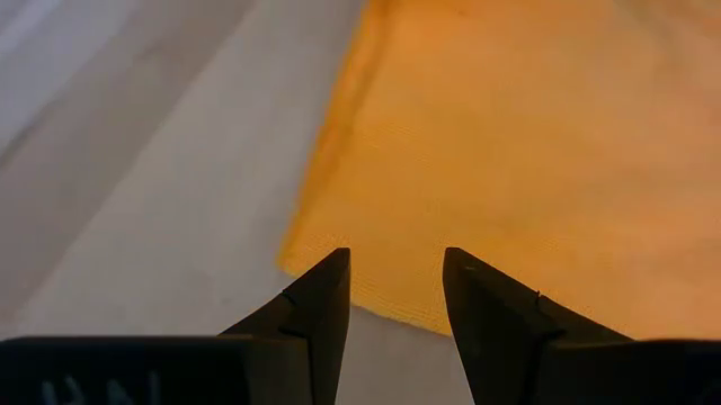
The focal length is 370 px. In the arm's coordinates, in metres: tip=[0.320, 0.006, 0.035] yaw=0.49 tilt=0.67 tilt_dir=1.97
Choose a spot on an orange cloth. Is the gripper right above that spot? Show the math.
Orange cloth: pixel (519, 141)
Where the gripper would land: (382, 284)
Error right in the picture ≈ 0.064 m
Error up in the picture ≈ 0.065 m
Picture right, in the arm's axes = (cos(yaw), sin(yaw)) = (cos(0.49), sin(0.49)) = (0.882, 0.471)
Picture up, in the arm's axes = (-sin(yaw), cos(yaw)) = (-0.471, 0.882)
Move = error right · picture right + error up · picture up = 0.064 · (0.882, 0.471) + 0.065 · (-0.471, 0.882) = (0.026, 0.087) m
Goal = tip + move = (0.320, 0.006) + (0.026, 0.087) = (0.346, 0.093) m
Length of the move = √(0.026² + 0.087²) = 0.091 m
Lined up (within 0.02 m)? 0.091 ≥ 0.02, so no
